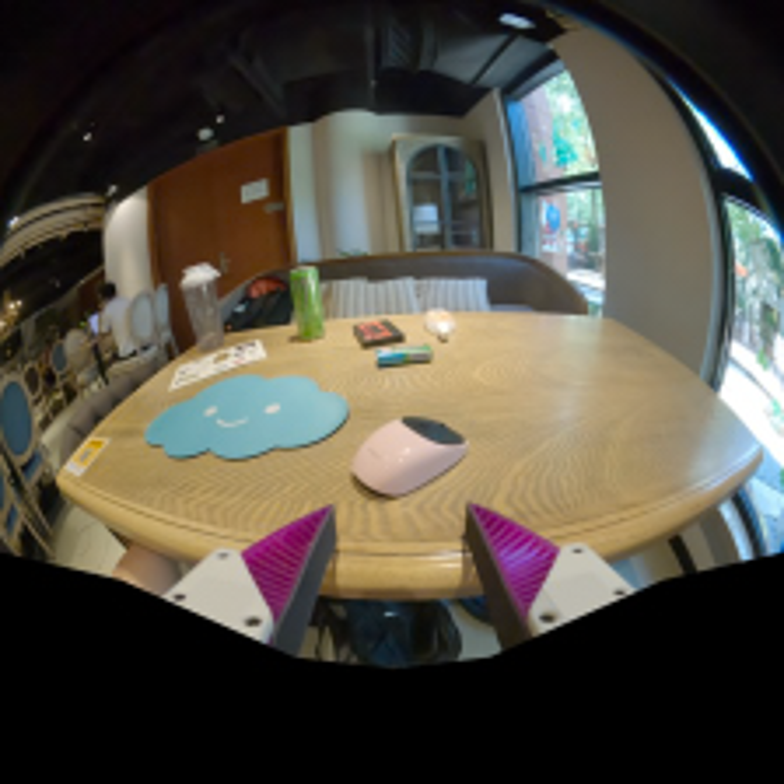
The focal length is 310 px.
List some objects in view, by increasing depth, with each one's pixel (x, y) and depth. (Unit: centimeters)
small white object: [579, 582]; 6.7 cm
small white object: [222, 589]; 6.9 cm
pink computer mouse: [400, 456]; 24.4 cm
blue cloud-shaped mat: [246, 414]; 37.1 cm
green can: [306, 281]; 57.0 cm
small white object: [197, 274]; 57.9 cm
clear plastic cup: [197, 281]; 57.9 cm
small white object: [439, 323]; 58.6 cm
white paper card: [236, 355]; 60.3 cm
striped cushion: [470, 295]; 136.5 cm
striped cushion: [348, 295]; 142.3 cm
black backpack: [271, 309]; 147.8 cm
small white object: [253, 190]; 254.8 cm

